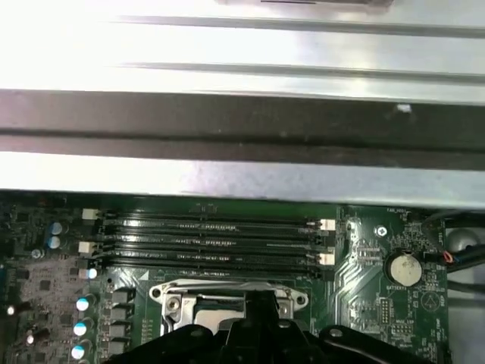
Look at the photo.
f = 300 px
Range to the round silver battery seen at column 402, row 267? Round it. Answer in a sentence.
The round silver battery seen at column 402, row 267 is at a depth of 19 centimetres.

